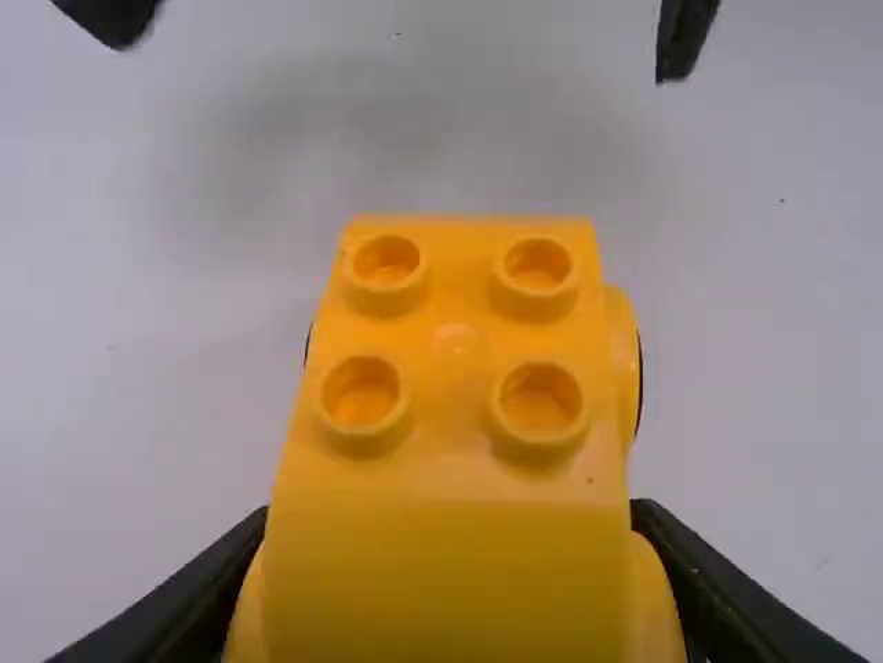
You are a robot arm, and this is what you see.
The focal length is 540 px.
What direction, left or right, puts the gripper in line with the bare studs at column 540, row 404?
right

